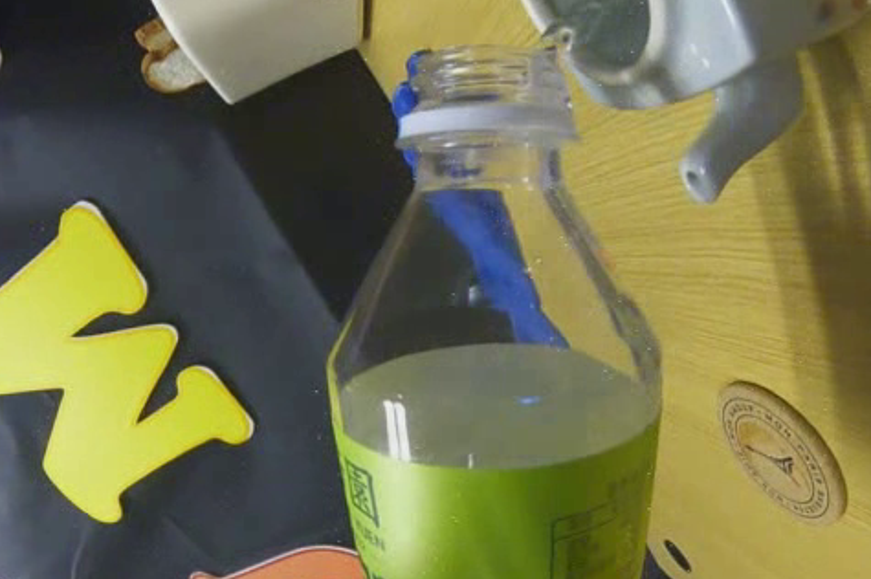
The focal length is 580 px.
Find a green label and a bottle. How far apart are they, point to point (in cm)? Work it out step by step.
Green label: pixel (503, 546), depth: about 8.5 cm
Bottle: pixel (494, 363), depth: about 8.4 cm
Offset across the image: about 3.2 cm
Depth offset = 8.5 - 8.4 = 0.1 cm
Distance = sqrt(offset across the image^2 + depth offset^2) = sqrt(3.2^2 + 0.1^2) = 3.2 cm
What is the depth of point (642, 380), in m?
0.092
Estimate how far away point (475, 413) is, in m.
0.082
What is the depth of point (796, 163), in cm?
16.6
